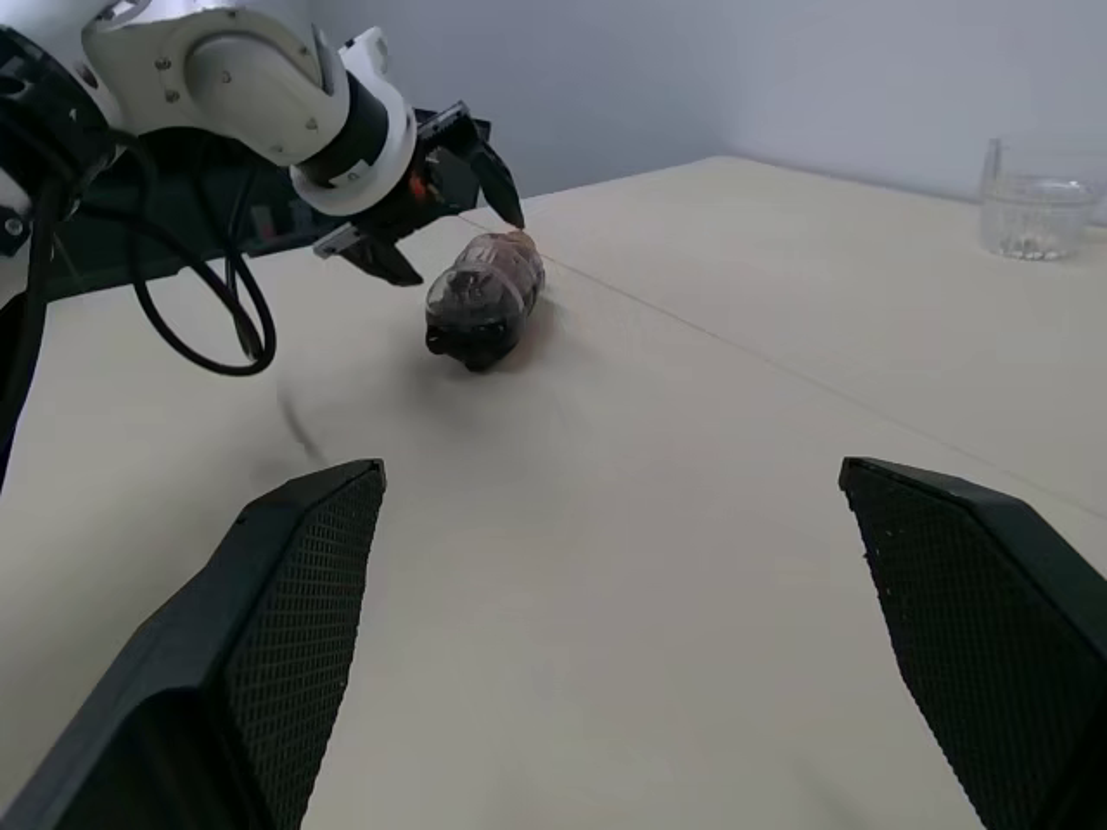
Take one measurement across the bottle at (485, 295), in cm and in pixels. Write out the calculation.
Real size: about 6.1 cm
Opposite edges: (441, 275), (529, 316)
Apparent size = sqrt((529 - 441)^2 + (316 - 275)^2) = 97 px
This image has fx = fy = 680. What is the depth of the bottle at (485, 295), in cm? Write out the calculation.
Distance = focal length * real size / apparent size = 680 * 6.1 / 97 = 42.8 cm
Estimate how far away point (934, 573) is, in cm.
8.0
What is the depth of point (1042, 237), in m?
0.525
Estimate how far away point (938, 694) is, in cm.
7.9
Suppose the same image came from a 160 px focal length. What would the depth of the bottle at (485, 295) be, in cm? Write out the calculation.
Distance = focal length * real size / apparent size = 160 * 6.1 / 97 = 10.1 cm
